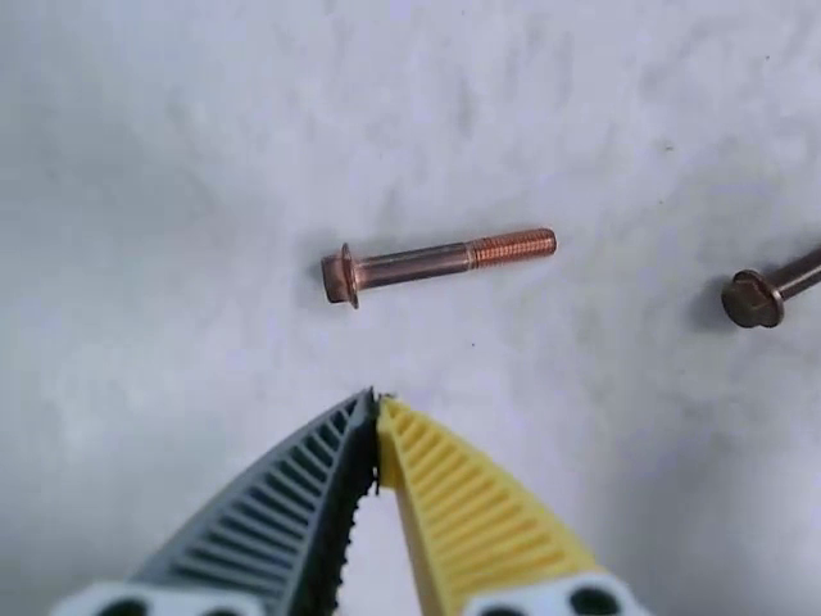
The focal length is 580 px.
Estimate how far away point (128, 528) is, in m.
0.206
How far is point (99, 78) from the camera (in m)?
0.181
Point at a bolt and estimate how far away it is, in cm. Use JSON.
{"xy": [436, 259], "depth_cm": 18.3}
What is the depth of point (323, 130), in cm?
18.5
